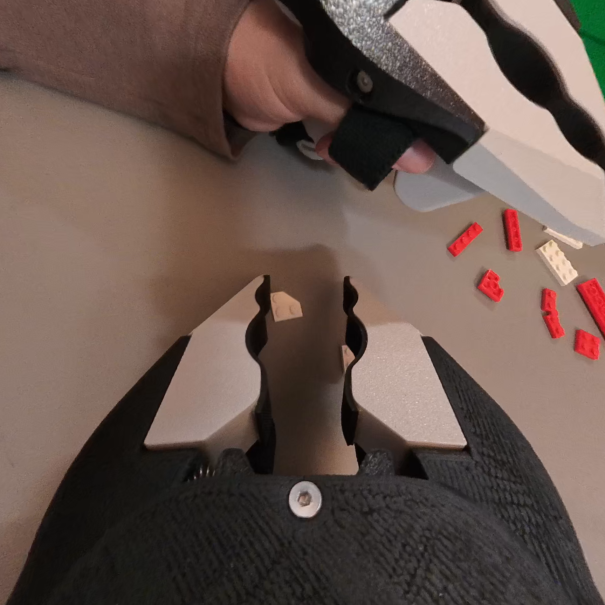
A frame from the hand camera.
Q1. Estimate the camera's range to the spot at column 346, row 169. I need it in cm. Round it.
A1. The depth of the spot at column 346, row 169 is 11 cm.

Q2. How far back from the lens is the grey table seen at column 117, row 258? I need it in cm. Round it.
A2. From the viewpoint of this photo, the grey table seen at column 117, row 258 is 15 cm away.

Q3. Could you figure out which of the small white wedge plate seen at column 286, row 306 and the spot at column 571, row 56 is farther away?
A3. Depth comparison of the small white wedge plate seen at column 286, row 306 and the spot at column 571, row 56: the farther is the small white wedge plate seen at column 286, row 306.

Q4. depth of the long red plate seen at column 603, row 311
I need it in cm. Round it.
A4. Along the camera's viewing axis, the long red plate seen at column 603, row 311 is 20 cm out.

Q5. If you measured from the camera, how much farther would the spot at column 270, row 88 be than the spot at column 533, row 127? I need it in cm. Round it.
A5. Relative to the camera, the spot at column 270, row 88 is deeper than the spot at column 533, row 127 by 3 cm.

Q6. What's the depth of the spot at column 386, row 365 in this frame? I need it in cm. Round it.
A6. From where the picture was taken, the spot at column 386, row 365 is about 8 cm away.

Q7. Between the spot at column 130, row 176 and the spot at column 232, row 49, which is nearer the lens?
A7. Out of the spot at column 232, row 49 and the spot at column 130, row 176, closest to the camera is the spot at column 232, row 49.

